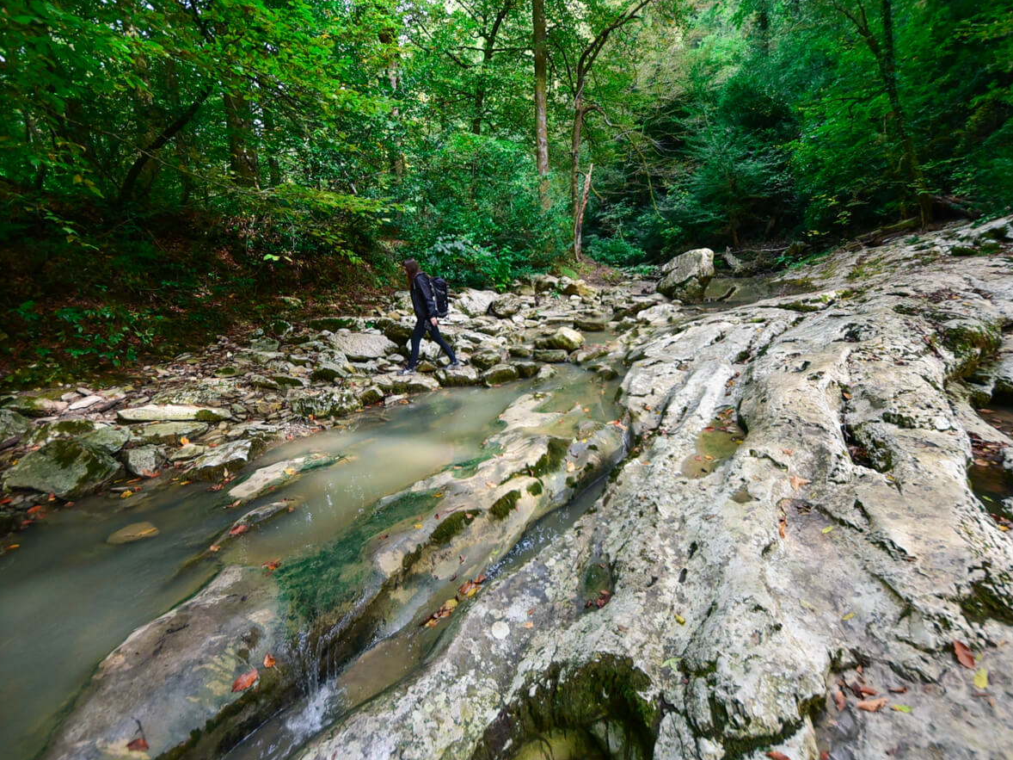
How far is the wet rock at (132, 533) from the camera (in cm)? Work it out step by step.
Edge pixels: (106, 539), (157, 527)
Real span ≈ 38.0 cm
Span in the image = √((157 - 106)² + (539 - 527)²) = 52 px
Focal length ≈ 420 px
Depth = focal length · real span / span in the image = 420 · 38.0 / 52 = 306.9 cm
